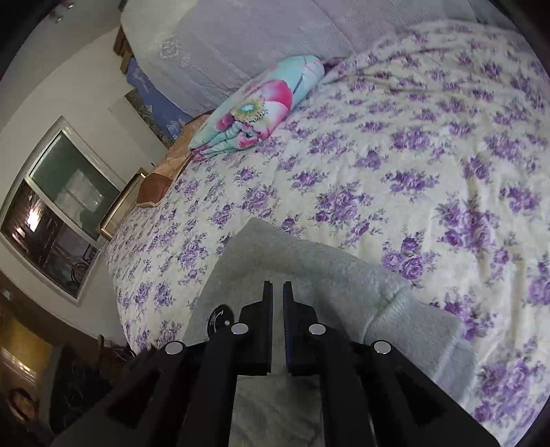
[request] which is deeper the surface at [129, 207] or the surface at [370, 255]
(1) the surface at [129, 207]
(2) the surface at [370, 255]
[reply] (1)
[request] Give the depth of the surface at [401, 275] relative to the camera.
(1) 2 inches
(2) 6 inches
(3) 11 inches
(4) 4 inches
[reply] (2)
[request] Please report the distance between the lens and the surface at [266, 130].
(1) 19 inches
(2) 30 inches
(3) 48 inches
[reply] (1)
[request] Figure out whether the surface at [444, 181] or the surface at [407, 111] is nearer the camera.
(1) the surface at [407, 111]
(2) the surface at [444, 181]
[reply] (2)
